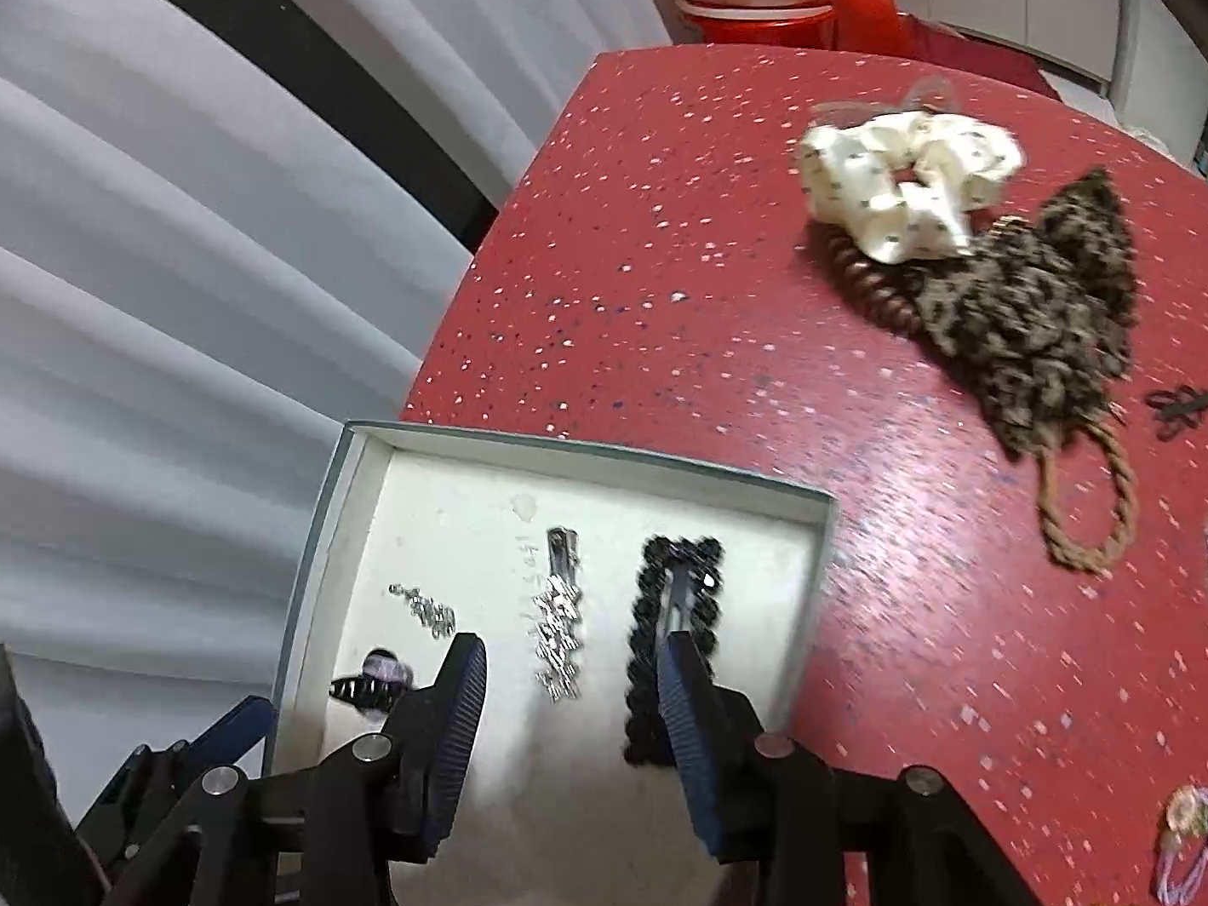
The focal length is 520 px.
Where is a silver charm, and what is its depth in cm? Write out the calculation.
Position in the image: (557, 605)
Opposite edges: (556, 701), (559, 527)
Apparent span = sqrt((559 - 556)**2 + (701 - 527)**2) = 174 px
Actual span ~ 6.5 cm
Depth = focal length * actual span / apparent span = 520 * 6.5 / 174 = 19.4 cm
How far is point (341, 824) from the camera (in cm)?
5.8
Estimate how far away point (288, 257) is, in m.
0.31
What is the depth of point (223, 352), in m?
0.30
